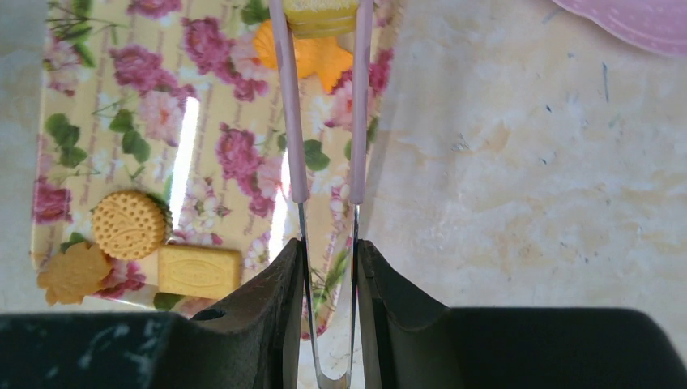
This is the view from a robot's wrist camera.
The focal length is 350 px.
Operator: Please compare point 168,57 and point 21,343 and say which is nearer to the camera.
Robot: point 21,343
Operator: How far off is point 235,113 from whoever took this picture in cm?
Robot: 23cm
Operator: How far does point 148,19 lie from the point of view of this shot in cm?
Robot: 22cm
Operator: how far apart point 84,254 and point 235,113
Answer in cm.
Robot: 14cm
Operator: Is the separation between point 637,134 and the camera under 38cm?
Robot: yes
Operator: Along the viewing direction, how far away is point 81,67 in cm?
Robot: 23cm
Operator: Could you tell me how far apart point 21,343 and point 81,67 really are in cm?
Robot: 27cm
Operator: Estimate the real-world distance between point 168,57 and point 148,19. Answer in cm.
Robot: 3cm
